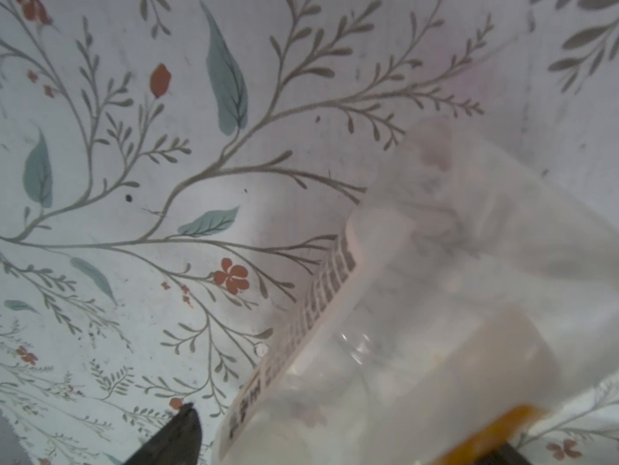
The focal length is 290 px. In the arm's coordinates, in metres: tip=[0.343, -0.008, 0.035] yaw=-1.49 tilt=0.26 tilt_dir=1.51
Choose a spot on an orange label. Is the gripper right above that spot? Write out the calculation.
Orange label: pixel (494, 435)
Where the gripper would land: (347, 352)
Gap right in the picture: about 0.047 m
Gap up in the picture: about 0.012 m (measured in the arm's xy plane; from this camera angle, the point appears below the landing spot)
Picture right, in the arm's axes = (cos(yaw), sin(yaw)) = (cos(-1.49), sin(-1.49)) = (0.081, -0.997)
Picture up, in the arm's axes = (-sin(yaw), cos(yaw)) = (0.997, 0.081)
Move = gap right * picture right + gap up * picture up = 0.047 * (0.081, -0.997) + 0.012 * (0.997, 0.081) = (0.016, -0.046) m
Goal = tip + move = (0.343, -0.008) + (0.016, -0.046) = (0.359, -0.054) m
Length of the move = sqrt(0.016^2 + (-0.046)^2) = 0.049 m
Lined up (within 0.02 m)? 0.049 >= 0.02, so no
